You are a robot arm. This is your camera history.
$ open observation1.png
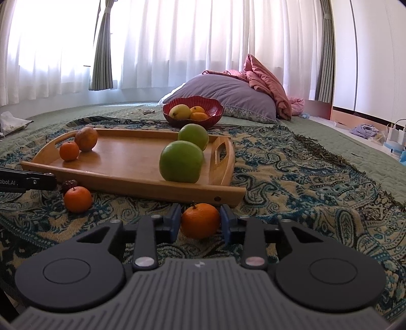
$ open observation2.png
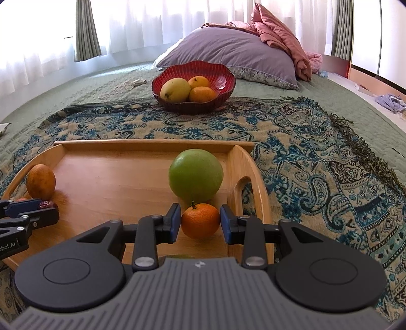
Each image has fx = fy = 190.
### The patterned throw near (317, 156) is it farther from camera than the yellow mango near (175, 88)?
no

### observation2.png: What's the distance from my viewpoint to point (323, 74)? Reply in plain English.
That's 94.7 centimeters.

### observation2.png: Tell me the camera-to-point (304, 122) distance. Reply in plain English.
Roughly 38.2 centimeters from the viewpoint.

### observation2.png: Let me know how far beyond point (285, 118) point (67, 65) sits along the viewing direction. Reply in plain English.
By about 78.0 centimeters.

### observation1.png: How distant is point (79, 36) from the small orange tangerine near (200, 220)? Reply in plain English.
The distance is about 199.0 centimeters.

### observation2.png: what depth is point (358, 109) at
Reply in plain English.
Depth: 50.4 centimeters.

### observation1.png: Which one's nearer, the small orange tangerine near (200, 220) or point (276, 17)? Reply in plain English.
That would be the small orange tangerine near (200, 220).

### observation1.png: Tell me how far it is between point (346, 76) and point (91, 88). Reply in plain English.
I get 227.9 centimeters.

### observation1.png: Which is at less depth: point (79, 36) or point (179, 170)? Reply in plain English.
point (179, 170)

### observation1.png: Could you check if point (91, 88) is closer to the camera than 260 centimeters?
yes

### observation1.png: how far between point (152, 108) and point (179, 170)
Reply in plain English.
Somewhere around 106.2 centimeters.

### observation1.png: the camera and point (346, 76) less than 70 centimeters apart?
no

